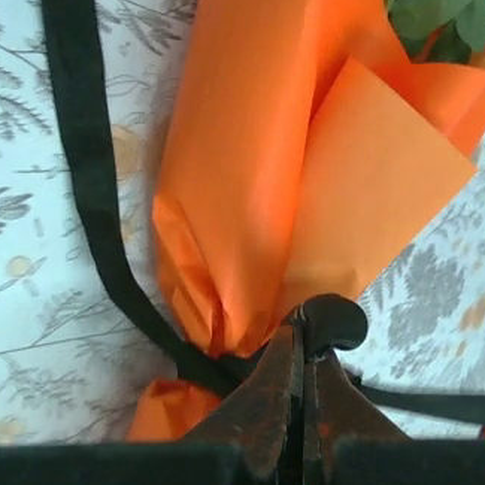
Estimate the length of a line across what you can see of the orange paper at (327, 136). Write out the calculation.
Physical size ≈ 14.8 cm
Edge pixels: (175, 102), (475, 170)
Apparent size = √((475 - 175)² + (170 - 102)²) = 308 px
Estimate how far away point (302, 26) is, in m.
0.23
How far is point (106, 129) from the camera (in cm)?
26.4
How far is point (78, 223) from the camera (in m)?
0.27
